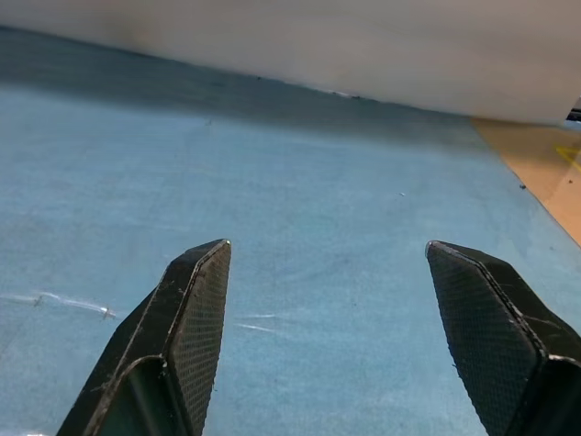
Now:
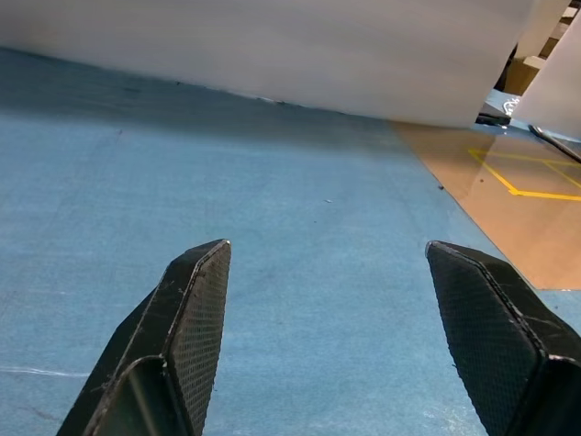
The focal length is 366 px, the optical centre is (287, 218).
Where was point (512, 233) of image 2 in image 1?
out of view
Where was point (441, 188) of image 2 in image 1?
[523, 187]
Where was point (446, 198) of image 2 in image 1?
[528, 198]
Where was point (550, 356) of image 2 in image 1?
on the gripper
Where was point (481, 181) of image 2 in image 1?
[569, 182]
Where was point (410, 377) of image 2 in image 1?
hidden
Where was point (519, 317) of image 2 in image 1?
on the gripper
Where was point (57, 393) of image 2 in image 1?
hidden
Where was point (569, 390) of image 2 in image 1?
on the gripper
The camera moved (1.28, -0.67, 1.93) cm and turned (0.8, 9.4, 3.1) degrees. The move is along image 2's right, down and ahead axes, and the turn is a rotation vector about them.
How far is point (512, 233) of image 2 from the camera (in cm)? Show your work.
Match in image 1: out of view, so can't triangulate
Estimated depth ≈ 39.3 cm
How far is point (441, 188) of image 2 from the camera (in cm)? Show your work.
Match in image 1: (523, 187)
Lens distortion: small
Corrected for the turn = (523, 187) rotated by (-0.8, -9.4, -3.1) degrees = (444, 184)
Shift in y = 184 − 188 = -4 px, too small to triangulate
Estimated depth ≈ 44.9 cm
